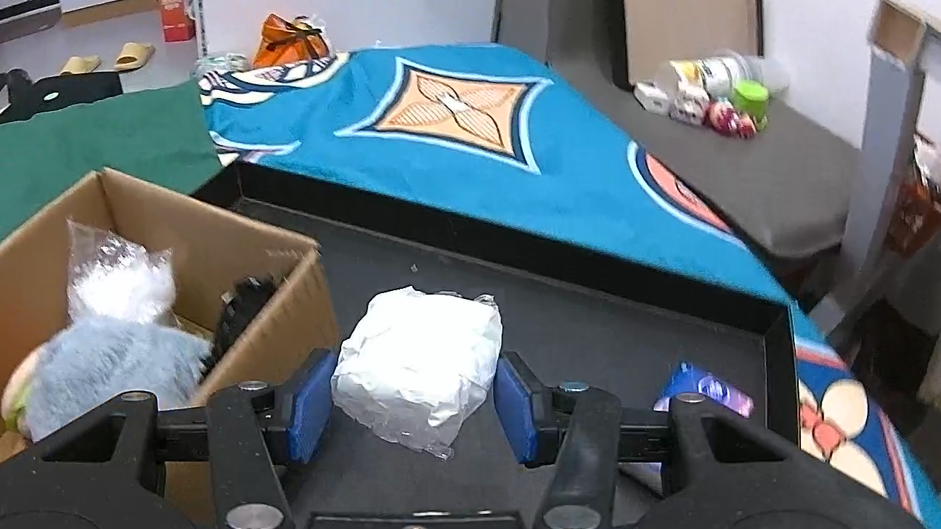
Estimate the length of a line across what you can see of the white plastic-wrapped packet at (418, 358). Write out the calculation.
Physical size ≈ 3.9 cm
Edges: (393, 441), (438, 294)
Apparent size = √((438 − 393)² + (441 − 294)²) = 154 px
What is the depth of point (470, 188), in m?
0.430
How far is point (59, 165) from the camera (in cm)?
44.6
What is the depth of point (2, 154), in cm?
45.9
